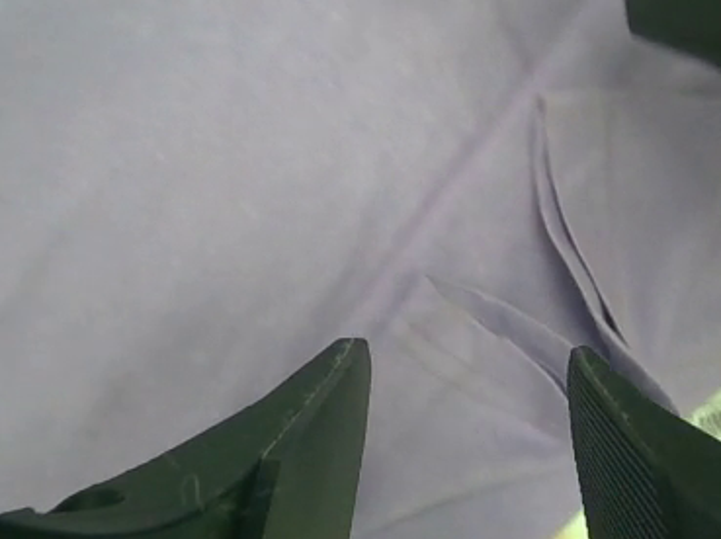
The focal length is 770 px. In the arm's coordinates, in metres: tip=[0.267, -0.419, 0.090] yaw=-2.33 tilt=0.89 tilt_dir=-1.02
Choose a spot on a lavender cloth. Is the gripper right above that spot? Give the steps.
Lavender cloth: at (213, 57)
Where the gripper would land: (389, 324)
Error right in the image ≈ -0.048 m
Error up in the image ≈ 0.072 m
Image right, in the arm's axes = (cos(yaw), sin(yaw)) = (cos(-2.33), sin(-2.33)) = (-0.688, -0.725)
Image up, in the arm's axes = (-sin(yaw), cos(yaw)) = (0.725, -0.688)
Move = error right * image right + error up * image up = -0.048 * (-0.688, -0.725) + 0.072 * (0.725, -0.688) = (0.085, -0.015) m
Goal = tip + move = (0.267, -0.419) + (0.085, -0.015) = (0.352, -0.434) m
Distance to move = sqrt(0.085^2 + (-0.015)^2) = 0.086 m
Lined up (within 0.02 m)? 0.086 >= 0.02, so no
